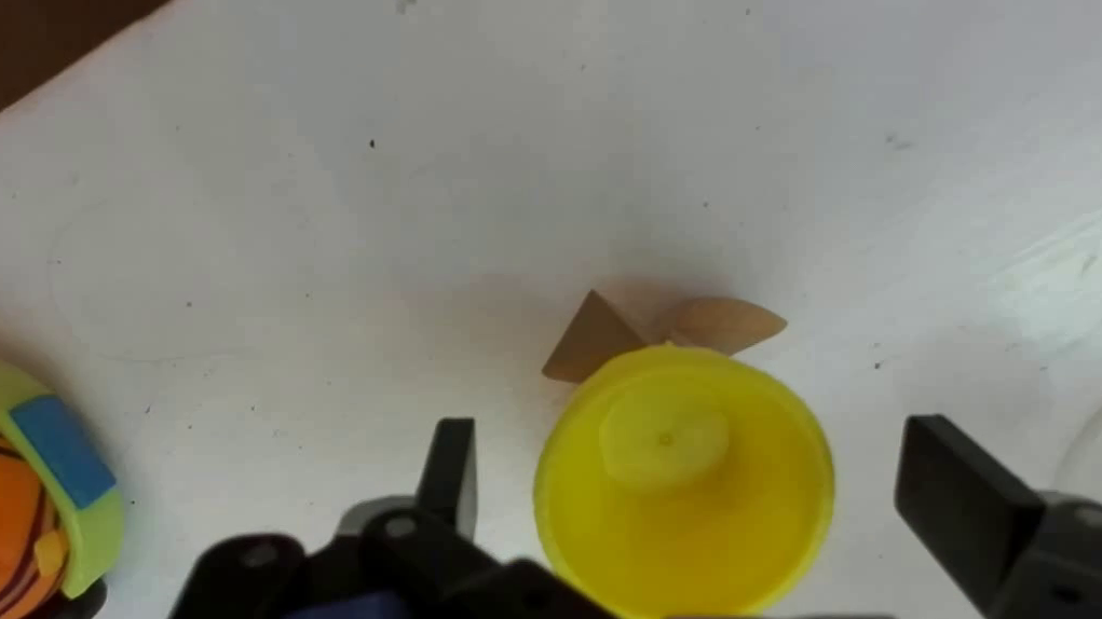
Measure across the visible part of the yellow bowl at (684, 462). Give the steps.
True size ≈ 6.0 cm
Edge pixels: (557, 425), (811, 557)
Size in pixels = √((811 − 557)² + (557 − 425)²) = 286 px
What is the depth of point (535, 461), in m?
0.235
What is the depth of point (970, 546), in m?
0.135
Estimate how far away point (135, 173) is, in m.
0.216
